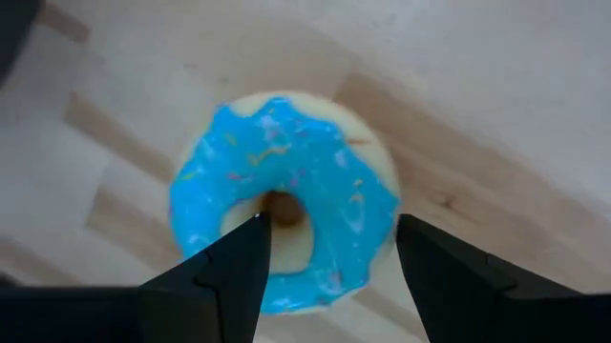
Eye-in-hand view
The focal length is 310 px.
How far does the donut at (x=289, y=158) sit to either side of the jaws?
Left 0.015 meters.
